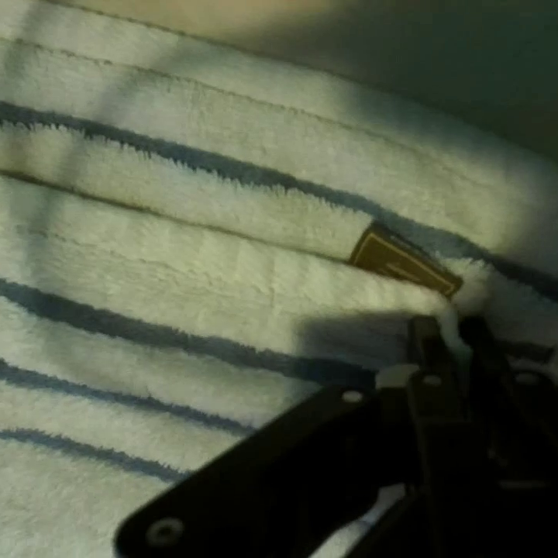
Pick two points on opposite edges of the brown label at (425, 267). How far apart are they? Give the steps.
Actual size: about 3.2 cm
Edge pixels: (358, 241), (463, 283)
Size in the image = sqrt((463 - 358)^2 + (283 - 241)^2) = 113 px
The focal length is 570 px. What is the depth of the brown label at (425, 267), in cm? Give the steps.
Distance from the camera = focal length * actual size / size in the image = 570 * 3.2 / 113 = 16.1 cm
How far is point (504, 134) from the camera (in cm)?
17.0
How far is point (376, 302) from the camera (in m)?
0.159
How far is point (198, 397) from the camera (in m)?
0.170
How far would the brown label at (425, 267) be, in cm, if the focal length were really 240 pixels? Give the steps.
Distance from the camera = focal length * actual size / size in the image = 240 * 3.2 / 113 = 6.8 cm
